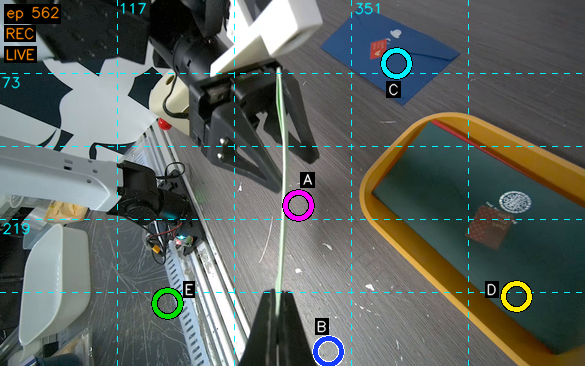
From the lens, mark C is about 36.0 centimeters away.
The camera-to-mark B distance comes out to 28.6 centimeters.
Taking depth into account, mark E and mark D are 53.8 centimeters apart.
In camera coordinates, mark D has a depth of 20.1 centimeters.
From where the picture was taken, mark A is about 36.6 centimeters away.
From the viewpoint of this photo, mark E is 42.5 centimeters away.
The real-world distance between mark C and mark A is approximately 29.0 centimeters.
